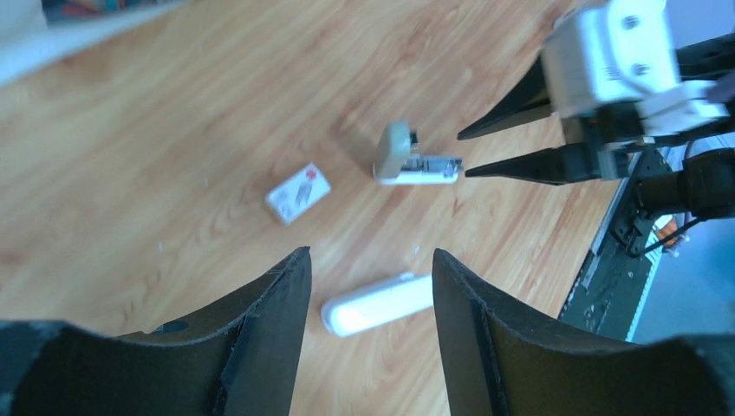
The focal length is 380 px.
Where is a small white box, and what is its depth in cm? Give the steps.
Location: (299, 192)
Opposite edges: (275, 211), (322, 174)
Apparent size = sqrt((322 - 275)^2 + (211 - 174)^2) = 60 px
True size ≈ 5.5 cm
Depth = focal length * true size / apparent size = 380 * 5.5 / 60 = 34.8 cm
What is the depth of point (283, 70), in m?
0.373
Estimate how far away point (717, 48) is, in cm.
20.5
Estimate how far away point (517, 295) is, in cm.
45.5
